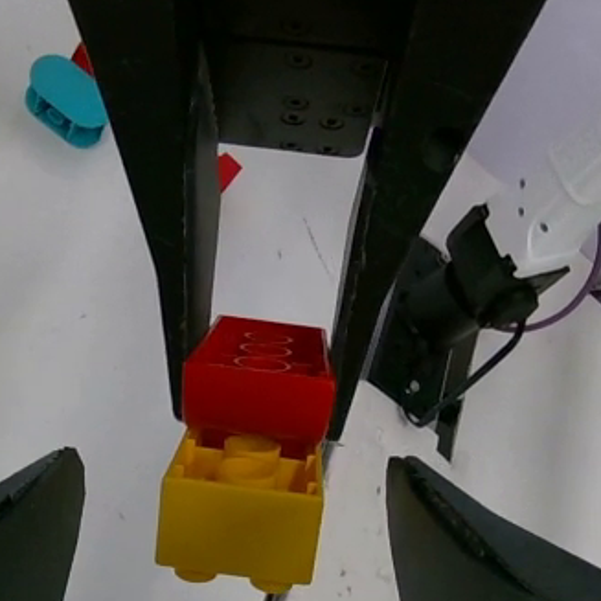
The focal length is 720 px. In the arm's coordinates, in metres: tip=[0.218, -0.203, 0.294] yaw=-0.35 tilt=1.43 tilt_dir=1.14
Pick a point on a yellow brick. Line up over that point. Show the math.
Yellow brick: at (241, 510)
Where the gripper would land: (231, 466)
Gap right in the image ≈ -0.002 m
Gap up in the image ≈ -0.012 m
Image right, in the arm's axes = (cos(yaw), sin(yaw)) = (cos(-0.35), sin(-0.35)) = (0.939, -0.343)
Image up, in the arm's axes = (-sin(yaw), cos(yaw)) = (0.343, 0.939)
Move = gap right × image right + gap up × image up = -0.002 × (0.939, -0.343) + (-0.012) × (0.343, 0.939) = (-0.006, -0.011) m
New position = tip + move = (0.218, -0.203) + (-0.006, -0.011) = (0.212, -0.214) m
Distance to move = √((-0.006)² + (-0.011)²) = 0.013 m
Lined up to begin with (within 0.02 m)? 0.013 < 0.02, so yes
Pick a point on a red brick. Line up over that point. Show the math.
Red brick: at (261, 377)
Where the gripper would land: (231, 466)
Gap right in the image ≈ 0.001 m
Gap up in the image ≈ 0.015 m
Image right, in the arm's axes = (cos(yaw), sin(yaw)) = (cos(-0.35), sin(-0.35)) = (0.939, -0.343)
Image up, in the arm's axes = (-sin(yaw), cos(yaw)) = (0.343, 0.939)
Move = gap right × image right + gap up × image up = 0.001 × (0.939, -0.343) + 0.015 × (0.343, 0.939) = (0.006, 0.014) m
New position = tip + move = (0.218, -0.203) + (0.006, 0.014) = (0.224, -0.189) m
Distance to move = √(0.006² + 0.014²) = 0.015 m
Lined up to begin with (within 0.02 m)? 0.015 < 0.02, so yes
